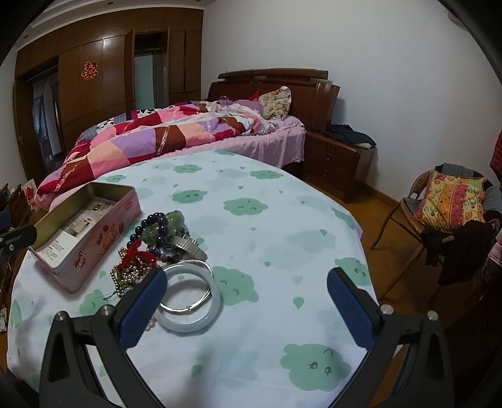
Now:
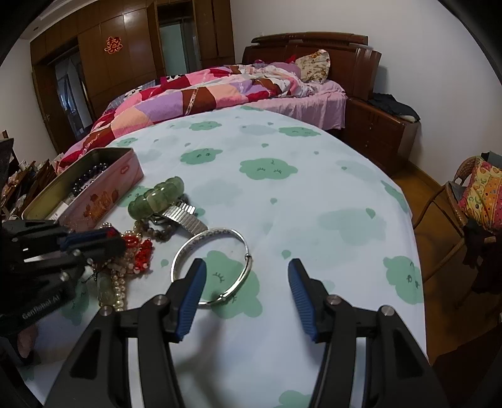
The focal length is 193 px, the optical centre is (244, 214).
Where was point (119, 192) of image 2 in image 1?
[124, 225]
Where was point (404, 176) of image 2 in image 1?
[363, 198]
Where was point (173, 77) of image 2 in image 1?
[142, 111]
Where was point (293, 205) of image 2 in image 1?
[267, 231]
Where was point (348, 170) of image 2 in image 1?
[306, 203]
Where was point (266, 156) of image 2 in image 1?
[243, 196]
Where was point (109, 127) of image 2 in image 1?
[85, 159]
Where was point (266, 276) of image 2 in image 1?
[256, 277]
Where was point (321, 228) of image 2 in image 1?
[289, 244]
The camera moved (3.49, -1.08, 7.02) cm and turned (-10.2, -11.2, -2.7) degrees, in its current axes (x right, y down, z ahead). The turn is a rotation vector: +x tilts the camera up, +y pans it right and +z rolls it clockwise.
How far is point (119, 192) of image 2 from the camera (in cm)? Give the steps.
Match in image 1: (124, 225)
Lens distortion: too large to triangulate
Estimated depth ≈ 22.1 cm
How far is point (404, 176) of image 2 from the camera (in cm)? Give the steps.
Match in image 1: (363, 198)
Lens distortion: too large to triangulate
Estimated depth ≈ 115.3 cm
